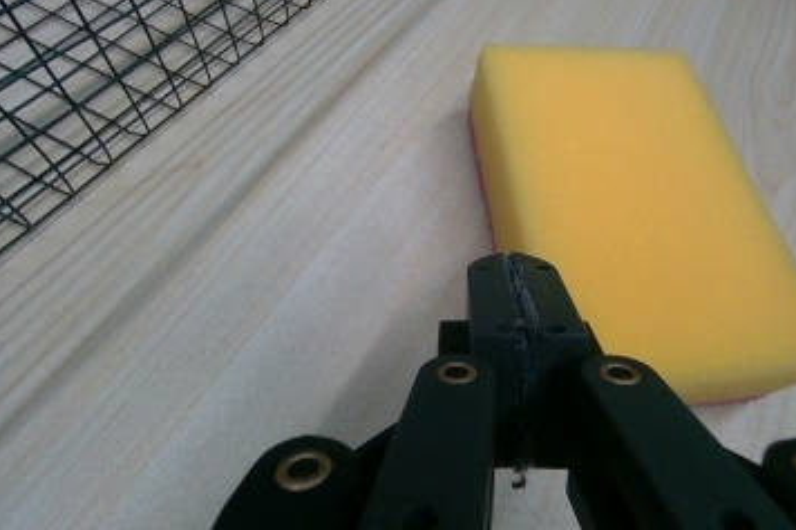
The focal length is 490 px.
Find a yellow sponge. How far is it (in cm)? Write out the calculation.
Location: (620, 195)
Endpoints: (535, 47), (724, 400)
Size in the image = sqrt((724 - 535)^2 + (400 - 47)^2) = 400 px
Real size ≈ 11.2 cm
Distance = focal length * real size / size in the image = 490 * 11.2 / 400 = 13.7 cm
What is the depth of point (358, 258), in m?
0.140
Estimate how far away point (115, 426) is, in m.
0.111
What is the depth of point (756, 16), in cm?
23.2
